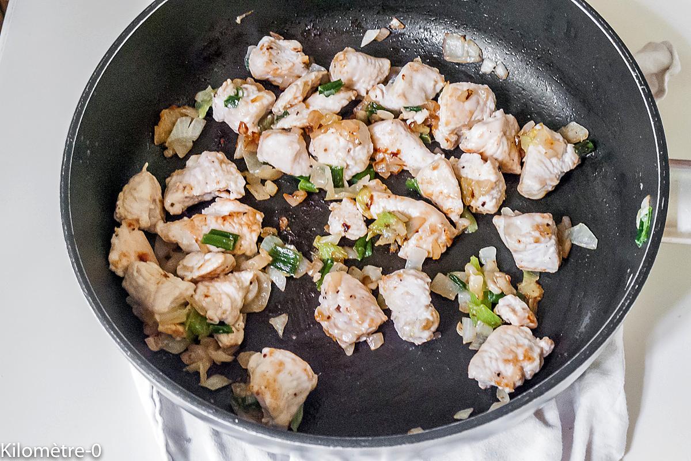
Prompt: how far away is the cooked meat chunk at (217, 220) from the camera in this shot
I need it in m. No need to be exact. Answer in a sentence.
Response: The estimated depth of the cooked meat chunk at (217, 220) from the camera is 0.47m.

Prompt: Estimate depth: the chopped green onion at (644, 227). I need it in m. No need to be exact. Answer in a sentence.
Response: The camera depth at the chopped green onion at (644, 227) is 0.45m.

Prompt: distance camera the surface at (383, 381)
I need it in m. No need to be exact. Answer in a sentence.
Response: Measured from the camera, the surface at (383, 381) is 0.45m away.

